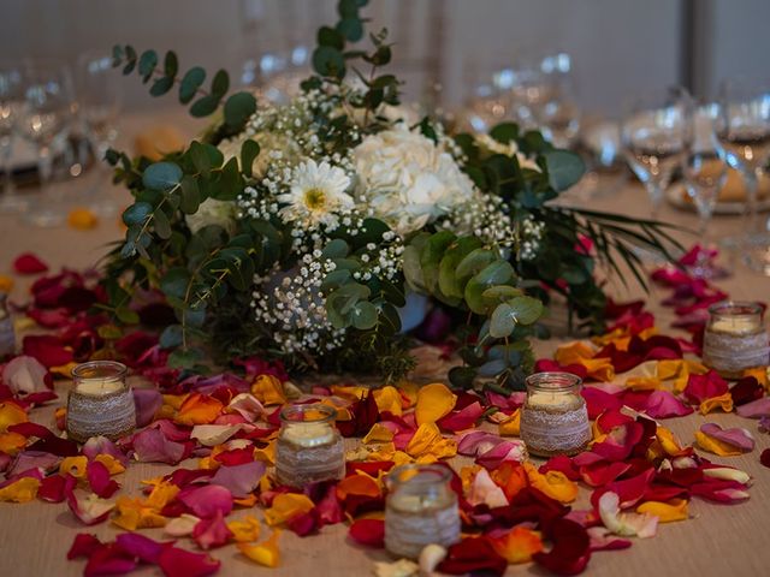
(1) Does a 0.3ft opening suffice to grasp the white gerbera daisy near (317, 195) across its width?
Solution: Yes
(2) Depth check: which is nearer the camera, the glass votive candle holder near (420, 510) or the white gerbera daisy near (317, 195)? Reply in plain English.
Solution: That's the glass votive candle holder.
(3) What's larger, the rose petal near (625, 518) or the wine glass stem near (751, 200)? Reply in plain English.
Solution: The wine glass stem, at its longest.
